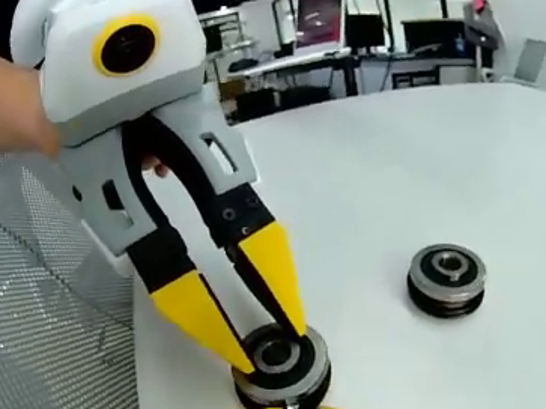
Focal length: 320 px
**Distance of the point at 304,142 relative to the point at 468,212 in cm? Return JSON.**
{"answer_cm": 25.1}

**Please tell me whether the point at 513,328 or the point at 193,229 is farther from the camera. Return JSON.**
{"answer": "point at 193,229"}

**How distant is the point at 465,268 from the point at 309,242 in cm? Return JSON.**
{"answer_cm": 10.8}

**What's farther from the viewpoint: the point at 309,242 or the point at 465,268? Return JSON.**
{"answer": "point at 309,242"}

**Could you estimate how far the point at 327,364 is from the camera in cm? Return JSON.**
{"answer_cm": 11.8}

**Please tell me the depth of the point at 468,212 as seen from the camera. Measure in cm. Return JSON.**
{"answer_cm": 20.6}

